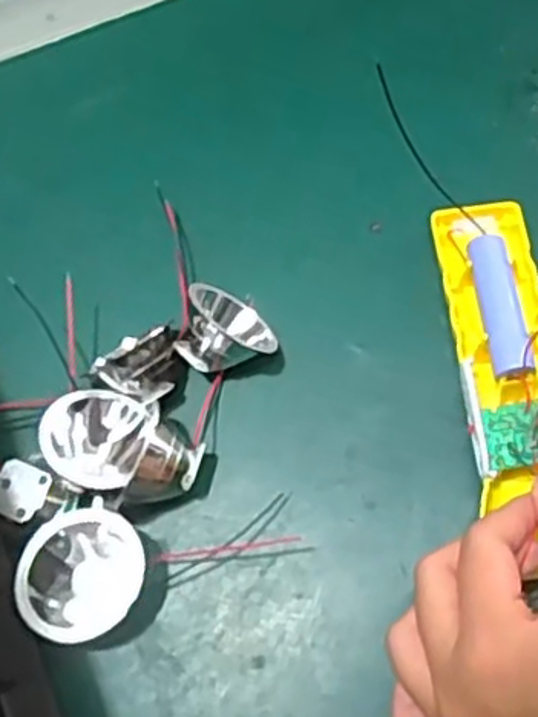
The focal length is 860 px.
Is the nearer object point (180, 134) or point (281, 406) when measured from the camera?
point (281, 406)

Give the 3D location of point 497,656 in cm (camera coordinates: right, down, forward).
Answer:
(7.1, 9.1, 27.0)

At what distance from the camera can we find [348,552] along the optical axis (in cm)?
36.3

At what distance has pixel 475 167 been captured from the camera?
0.413 m

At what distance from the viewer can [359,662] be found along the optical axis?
34.9 cm

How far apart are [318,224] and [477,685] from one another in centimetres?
22.4

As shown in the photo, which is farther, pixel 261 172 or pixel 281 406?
pixel 261 172

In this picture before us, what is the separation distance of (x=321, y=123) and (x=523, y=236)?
0.122 m

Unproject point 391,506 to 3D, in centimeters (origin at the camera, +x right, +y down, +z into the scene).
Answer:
(5.2, 6.0, 36.5)

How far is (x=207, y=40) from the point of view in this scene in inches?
17.97

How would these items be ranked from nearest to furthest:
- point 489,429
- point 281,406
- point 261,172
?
point 489,429 → point 281,406 → point 261,172

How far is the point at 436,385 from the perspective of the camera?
37.8 centimetres

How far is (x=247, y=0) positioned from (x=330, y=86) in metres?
0.073

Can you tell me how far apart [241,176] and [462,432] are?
170 mm

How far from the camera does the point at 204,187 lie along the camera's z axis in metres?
0.433

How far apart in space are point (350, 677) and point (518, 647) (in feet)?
0.312

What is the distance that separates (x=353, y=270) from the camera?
1.326 feet

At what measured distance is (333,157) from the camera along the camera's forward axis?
426 millimetres

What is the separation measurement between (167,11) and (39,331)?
0.617 ft

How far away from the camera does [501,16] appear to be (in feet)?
1.454

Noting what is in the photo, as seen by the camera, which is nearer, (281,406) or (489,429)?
(489,429)

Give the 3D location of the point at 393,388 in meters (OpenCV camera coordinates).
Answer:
(0.056, 0.012, 0.382)

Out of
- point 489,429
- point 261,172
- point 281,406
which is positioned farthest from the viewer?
point 261,172
